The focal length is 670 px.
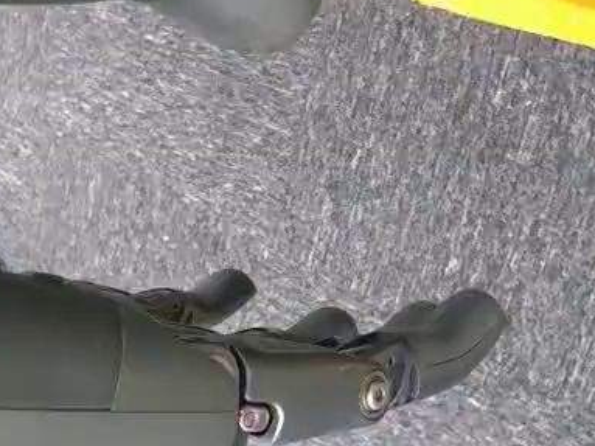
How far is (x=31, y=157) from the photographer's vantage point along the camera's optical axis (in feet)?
3.327

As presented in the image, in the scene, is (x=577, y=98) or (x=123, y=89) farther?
(x=123, y=89)

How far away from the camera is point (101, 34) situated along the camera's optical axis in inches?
35.06

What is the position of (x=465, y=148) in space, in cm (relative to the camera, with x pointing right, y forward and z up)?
(15.5, 61.5, 6.9)

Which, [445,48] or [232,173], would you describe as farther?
[232,173]

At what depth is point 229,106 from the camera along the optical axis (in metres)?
0.775

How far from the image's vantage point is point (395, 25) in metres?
0.639

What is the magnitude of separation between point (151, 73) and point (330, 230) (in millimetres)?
321

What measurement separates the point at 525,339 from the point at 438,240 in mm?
119

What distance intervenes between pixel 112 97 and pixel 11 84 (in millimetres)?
236

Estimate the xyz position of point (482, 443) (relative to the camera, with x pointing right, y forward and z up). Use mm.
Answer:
(175, 642, -208)

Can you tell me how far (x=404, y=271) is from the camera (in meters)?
0.668

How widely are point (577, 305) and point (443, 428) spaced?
0.612 feet

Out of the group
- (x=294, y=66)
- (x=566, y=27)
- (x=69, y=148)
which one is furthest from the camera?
(x=69, y=148)

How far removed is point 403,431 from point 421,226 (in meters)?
0.213

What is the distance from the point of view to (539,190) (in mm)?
579

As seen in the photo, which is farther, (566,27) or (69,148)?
(69,148)

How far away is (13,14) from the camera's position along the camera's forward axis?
100.0 cm

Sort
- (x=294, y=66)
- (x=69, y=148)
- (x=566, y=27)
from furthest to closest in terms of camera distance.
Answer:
(x=69, y=148) → (x=294, y=66) → (x=566, y=27)

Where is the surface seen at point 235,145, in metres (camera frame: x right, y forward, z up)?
(-0.071, 0.776, 0.090)

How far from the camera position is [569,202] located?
0.566 metres

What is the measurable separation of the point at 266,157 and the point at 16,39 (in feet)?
1.651

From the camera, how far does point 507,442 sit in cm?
62.8
